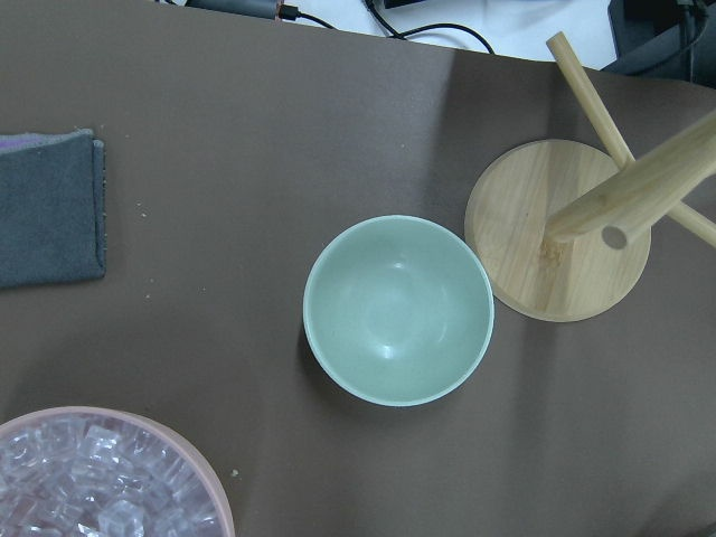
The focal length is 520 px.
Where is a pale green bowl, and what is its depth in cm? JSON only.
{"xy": [398, 307], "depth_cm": 41.3}
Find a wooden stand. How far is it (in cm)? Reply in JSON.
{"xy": [561, 215], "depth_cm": 38.8}
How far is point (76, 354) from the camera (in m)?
0.42
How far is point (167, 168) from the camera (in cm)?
43.8
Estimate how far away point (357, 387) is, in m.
0.36
